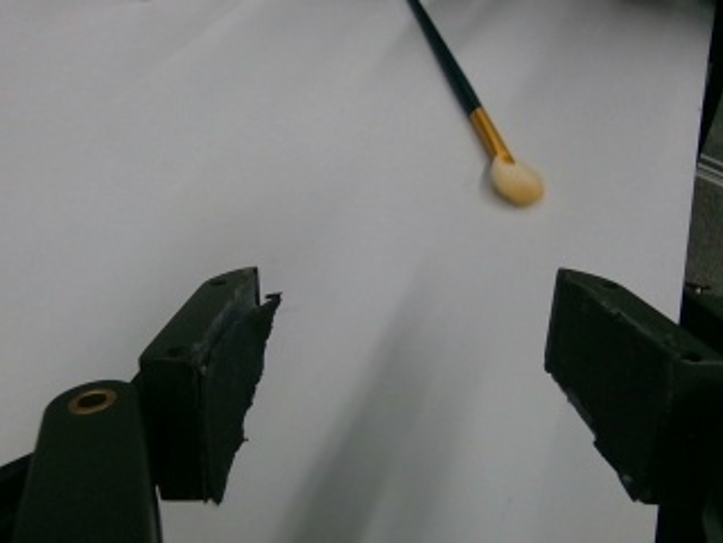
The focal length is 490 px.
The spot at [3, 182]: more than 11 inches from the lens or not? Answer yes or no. no
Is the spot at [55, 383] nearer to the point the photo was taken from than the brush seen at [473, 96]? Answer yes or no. yes
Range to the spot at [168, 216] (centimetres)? 19 centimetres
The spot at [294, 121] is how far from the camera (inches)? 9 inches
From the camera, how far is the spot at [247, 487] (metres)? 0.14 metres
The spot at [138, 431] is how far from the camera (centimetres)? 6 centimetres
